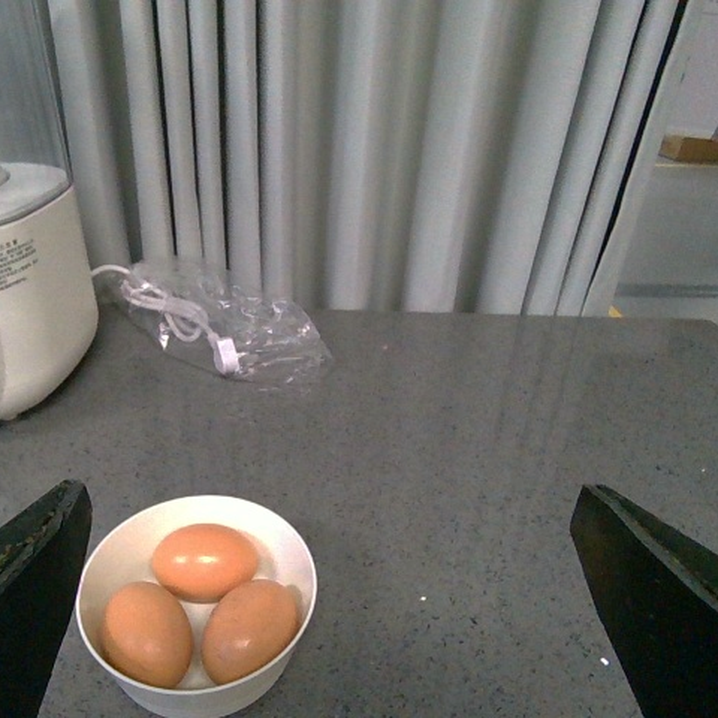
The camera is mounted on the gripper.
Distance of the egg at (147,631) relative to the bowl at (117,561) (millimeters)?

52

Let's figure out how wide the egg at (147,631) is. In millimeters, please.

43

